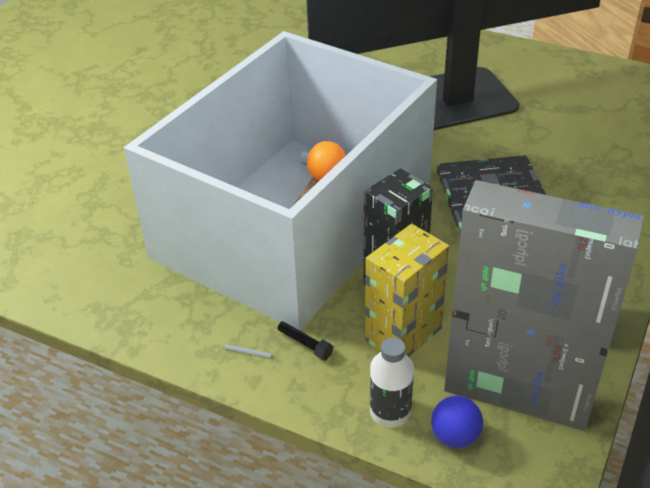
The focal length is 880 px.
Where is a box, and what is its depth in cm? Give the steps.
Position in the image: (537, 300)
Endpoints: (455, 289), (615, 323)
Size in pixels = sqrt((615 - 455)^2 + (323 - 289)^2) = 164 px
Real size: about 18.9 cm
Distance = focal length * real size / size in pixels = 880 * 18.9 / 164 = 101.4 cm
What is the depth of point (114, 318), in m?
1.331
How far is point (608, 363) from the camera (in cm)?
124.1
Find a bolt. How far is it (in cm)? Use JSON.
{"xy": [307, 341], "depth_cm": 126.3}
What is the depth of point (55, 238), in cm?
147.0
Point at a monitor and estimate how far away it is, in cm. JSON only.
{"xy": [435, 22], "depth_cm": 161.3}
